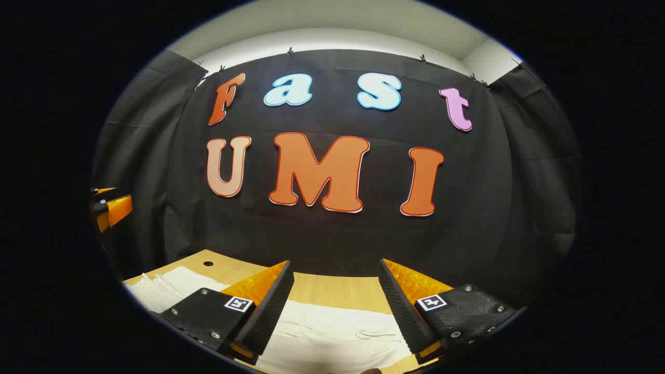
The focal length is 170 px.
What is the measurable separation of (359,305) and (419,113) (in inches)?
34.73

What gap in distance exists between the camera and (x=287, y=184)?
0.611 meters

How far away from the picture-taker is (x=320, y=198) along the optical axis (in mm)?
612

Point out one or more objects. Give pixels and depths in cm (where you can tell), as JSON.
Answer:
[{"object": "white trousers", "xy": [332, 337]}, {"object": "worktop", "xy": [337, 291], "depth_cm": 56.9}]

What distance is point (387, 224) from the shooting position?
61.7 centimetres

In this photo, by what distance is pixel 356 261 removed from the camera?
650mm

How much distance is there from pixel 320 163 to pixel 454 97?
762 mm

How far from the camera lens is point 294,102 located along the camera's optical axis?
0.589 metres

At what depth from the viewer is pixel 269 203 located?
2.086 feet

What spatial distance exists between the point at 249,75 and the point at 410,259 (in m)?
1.311

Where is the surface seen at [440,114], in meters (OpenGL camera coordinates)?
(0.474, 0.385, -0.553)

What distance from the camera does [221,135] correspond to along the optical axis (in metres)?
0.621

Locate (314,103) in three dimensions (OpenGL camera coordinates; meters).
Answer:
(-0.076, 0.399, -0.581)

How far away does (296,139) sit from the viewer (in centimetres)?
58.7

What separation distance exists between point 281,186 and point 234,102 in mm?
558

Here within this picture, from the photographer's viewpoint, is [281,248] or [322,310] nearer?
[322,310]

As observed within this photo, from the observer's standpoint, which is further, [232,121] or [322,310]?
[232,121]

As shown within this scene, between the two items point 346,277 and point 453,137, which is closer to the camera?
point 453,137
